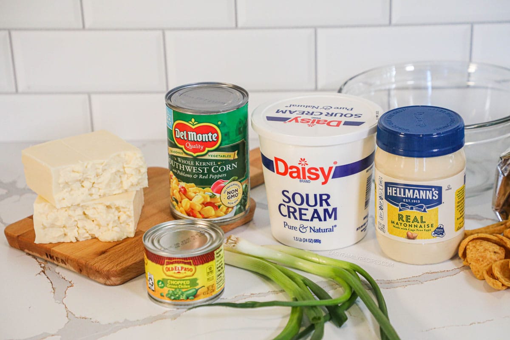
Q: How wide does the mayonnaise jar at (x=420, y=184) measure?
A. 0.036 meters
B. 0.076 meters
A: B
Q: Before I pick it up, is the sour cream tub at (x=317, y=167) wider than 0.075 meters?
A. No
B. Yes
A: B
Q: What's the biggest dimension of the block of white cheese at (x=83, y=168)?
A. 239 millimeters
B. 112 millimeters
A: B
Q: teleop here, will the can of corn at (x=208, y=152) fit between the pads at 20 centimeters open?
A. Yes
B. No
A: A
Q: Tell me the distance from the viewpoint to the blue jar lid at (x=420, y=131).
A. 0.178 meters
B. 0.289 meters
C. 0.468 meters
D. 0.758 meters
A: D
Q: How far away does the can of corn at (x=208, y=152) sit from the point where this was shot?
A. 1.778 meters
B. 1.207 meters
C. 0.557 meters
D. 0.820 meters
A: D
